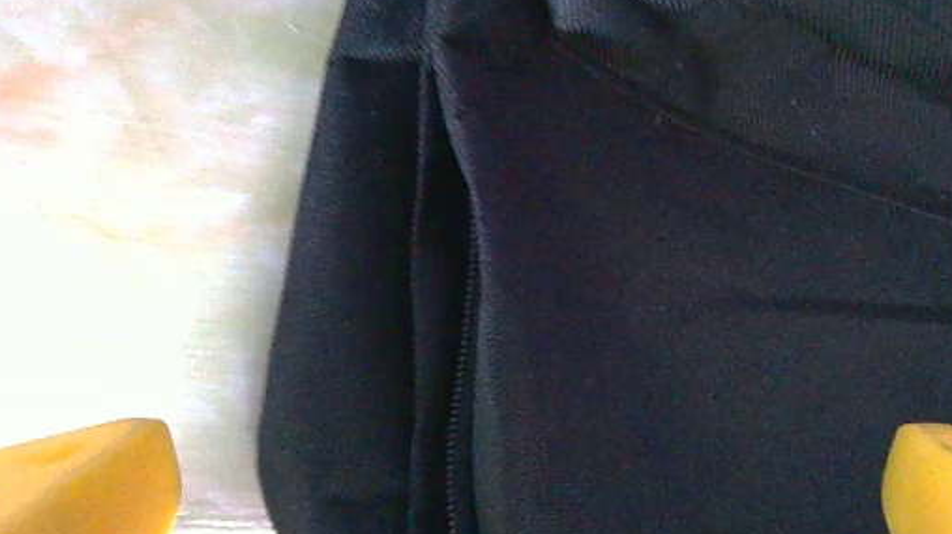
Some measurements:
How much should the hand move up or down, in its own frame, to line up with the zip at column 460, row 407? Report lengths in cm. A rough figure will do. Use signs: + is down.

6

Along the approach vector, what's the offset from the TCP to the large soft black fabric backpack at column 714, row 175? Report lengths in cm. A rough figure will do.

10

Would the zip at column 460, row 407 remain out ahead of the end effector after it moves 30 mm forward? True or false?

true

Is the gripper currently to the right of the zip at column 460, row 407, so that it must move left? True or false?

true

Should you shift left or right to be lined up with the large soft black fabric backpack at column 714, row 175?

right

